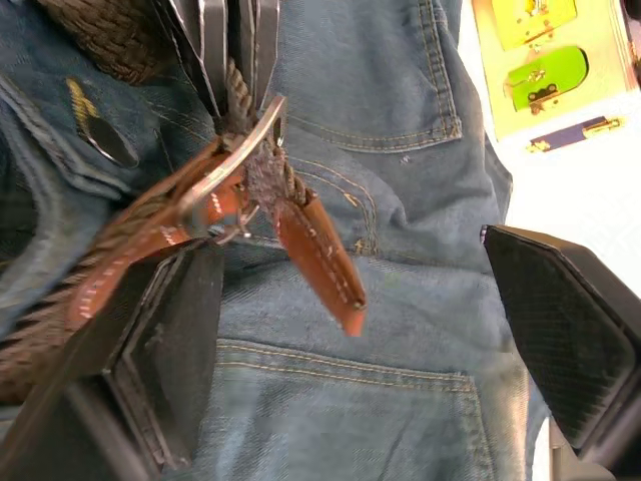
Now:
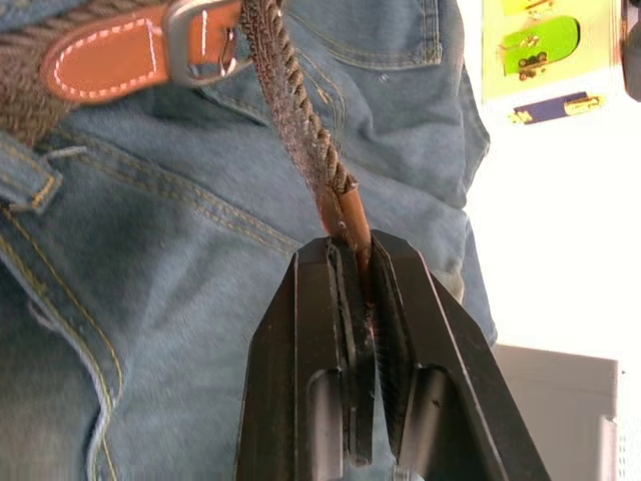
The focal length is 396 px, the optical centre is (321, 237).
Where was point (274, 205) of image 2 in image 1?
[322, 333]
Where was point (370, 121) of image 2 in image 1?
[402, 212]
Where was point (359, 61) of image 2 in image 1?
[378, 148]
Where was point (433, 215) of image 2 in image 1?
[480, 293]
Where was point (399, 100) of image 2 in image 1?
[424, 179]
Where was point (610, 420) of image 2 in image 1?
out of view
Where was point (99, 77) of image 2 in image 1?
hidden
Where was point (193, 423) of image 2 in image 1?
out of view
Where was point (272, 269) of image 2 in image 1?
[329, 400]
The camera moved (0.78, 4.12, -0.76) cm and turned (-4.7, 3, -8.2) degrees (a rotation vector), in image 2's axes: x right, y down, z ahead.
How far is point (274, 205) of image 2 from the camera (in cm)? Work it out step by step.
Same point in image 1: (322, 333)
Lens distortion: small
Corrected for the turn = (322, 333) rotated by (4.7, -3, 8.2) degrees = (290, 297)
Parallax in y = 297 - 205 = 92 px
Pixels from centre = 297 - 237 = 60 px
Depth = (focal length × move down - pixels from centre × move ahead) / parallax = (396 × 4.12 - 60 × (-0.76)) / 92 = (1631.52 - (-45.6)) / 92 = 1677.12 / 92 = 18.2 cm
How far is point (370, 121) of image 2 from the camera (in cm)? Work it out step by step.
Same point in image 1: (402, 212)
Lens distortion: small
Corrected for the turn = (402, 212) rotated by (4.7, -3, 8.2) degrees = (386, 190)
Parallax in y = 190 - 121 = 69 px
Pixels from centre = 190 - 237 = -47 px
Depth = (focal length × move down - pixels from centre × move ahead) / parallax = (396 × 4.12 - (-47) × (-0.76)) / 69 = (1631.52 - 35.72) / 69 = 1595.8 / 69 = 23.1 cm
